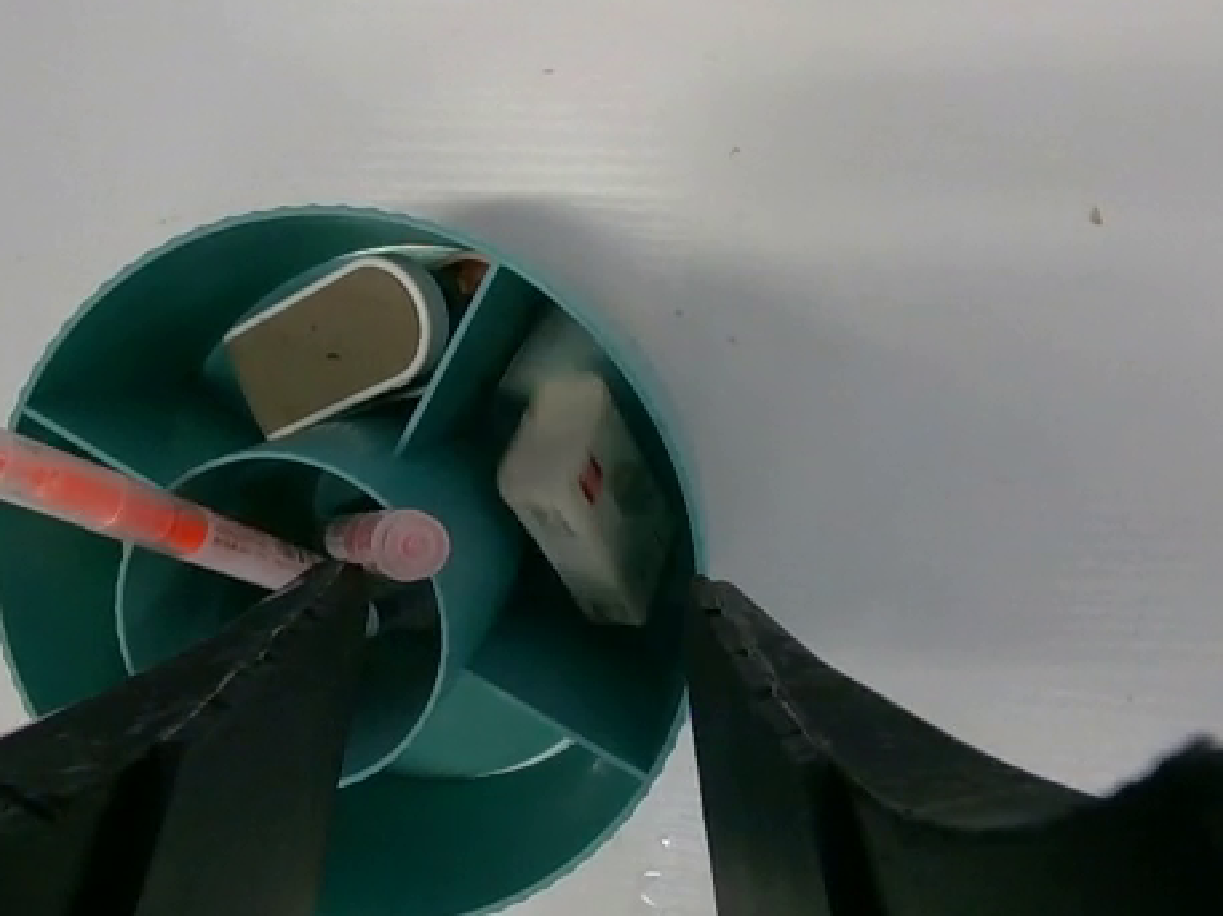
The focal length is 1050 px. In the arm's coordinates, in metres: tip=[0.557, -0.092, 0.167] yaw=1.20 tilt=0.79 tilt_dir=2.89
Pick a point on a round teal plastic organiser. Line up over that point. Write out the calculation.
Round teal plastic organiser: pixel (516, 807)
Going straight down, the gripper lands at: (570, 530)
Gap right in the picture ≈ -0.018 m
Gap up in the picture ≈ -0.075 m
Picture right, in the arm's axes = (cos(yaw), sin(yaw)) = (cos(1.20), sin(1.20)) = (0.362, 0.932)
Picture up, in the arm's axes = (-sin(yaw), cos(yaw)) = (-0.932, 0.362)
Move = gap right × picture right + gap up × picture up = -0.018 × (0.362, 0.932) + (-0.075) × (-0.932, 0.362) = (0.063, -0.044) m
Target = tip + move = (0.557, -0.092) + (0.063, -0.044) = (0.620, -0.136) m
Length of the move = √(0.063² + (-0.044)²) = 0.077 m
Already lined up (within 0.02 m)? 0.077 ≥ 0.02, so no
